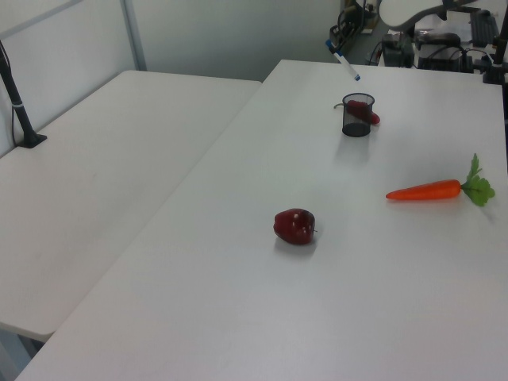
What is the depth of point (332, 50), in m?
1.320
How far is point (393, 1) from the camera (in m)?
1.009
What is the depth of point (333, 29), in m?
1.228
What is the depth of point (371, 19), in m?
1.200
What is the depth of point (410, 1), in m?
0.993
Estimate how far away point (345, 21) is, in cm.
122.0
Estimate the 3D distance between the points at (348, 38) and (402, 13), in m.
0.294
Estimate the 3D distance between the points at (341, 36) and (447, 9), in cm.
34.3
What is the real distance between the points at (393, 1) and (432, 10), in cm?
8.3
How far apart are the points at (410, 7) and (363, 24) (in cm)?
21.8
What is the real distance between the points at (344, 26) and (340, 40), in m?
0.054
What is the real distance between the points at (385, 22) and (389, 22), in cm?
1.3
